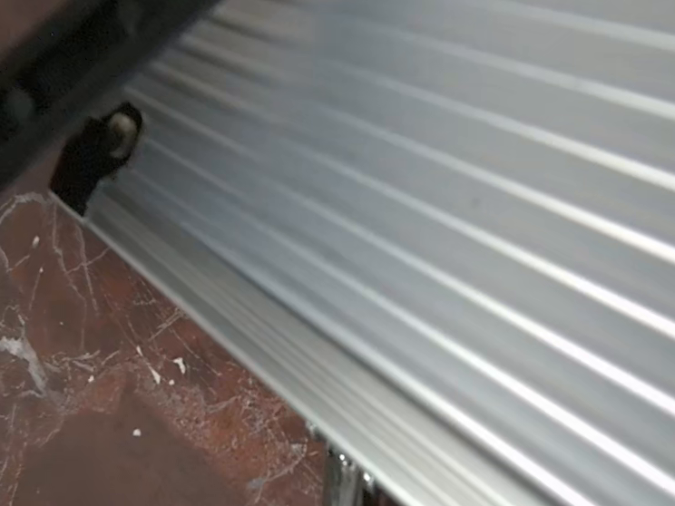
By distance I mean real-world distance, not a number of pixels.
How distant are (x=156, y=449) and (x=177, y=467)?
11 millimetres

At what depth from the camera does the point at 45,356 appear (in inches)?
8.52

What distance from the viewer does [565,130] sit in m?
0.064

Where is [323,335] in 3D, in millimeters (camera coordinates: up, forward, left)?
(-9, 70, 2)

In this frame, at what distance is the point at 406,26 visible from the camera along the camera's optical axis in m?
0.075

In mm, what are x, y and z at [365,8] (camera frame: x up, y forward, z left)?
(27, 79, -3)

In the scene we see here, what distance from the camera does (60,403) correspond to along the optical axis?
20.5cm

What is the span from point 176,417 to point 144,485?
2.2 cm

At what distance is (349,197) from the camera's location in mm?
74

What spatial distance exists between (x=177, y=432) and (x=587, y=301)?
0.138m

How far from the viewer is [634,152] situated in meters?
0.059

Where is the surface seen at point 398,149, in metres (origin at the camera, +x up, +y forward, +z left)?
(0.010, 0.072, -0.007)

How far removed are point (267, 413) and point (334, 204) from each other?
0.089m

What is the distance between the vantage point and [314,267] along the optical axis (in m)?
0.073

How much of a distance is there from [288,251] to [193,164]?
0.074 feet

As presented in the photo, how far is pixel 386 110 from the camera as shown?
0.074m

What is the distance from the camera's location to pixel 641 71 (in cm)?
6.1
